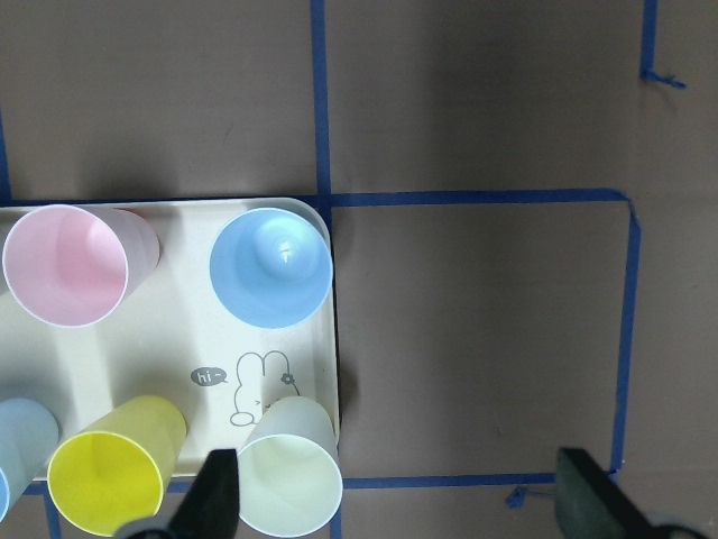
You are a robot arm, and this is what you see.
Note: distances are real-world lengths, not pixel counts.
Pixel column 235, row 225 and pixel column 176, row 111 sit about eleven centimetres from each other.
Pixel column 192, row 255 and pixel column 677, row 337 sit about thirty-nine centimetres from each other.
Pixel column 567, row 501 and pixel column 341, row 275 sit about twenty-eight centimetres from each other.
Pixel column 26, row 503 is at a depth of forty-three centimetres.
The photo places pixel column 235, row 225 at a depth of thirty-three centimetres.
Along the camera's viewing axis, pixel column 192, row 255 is forty centimetres out.
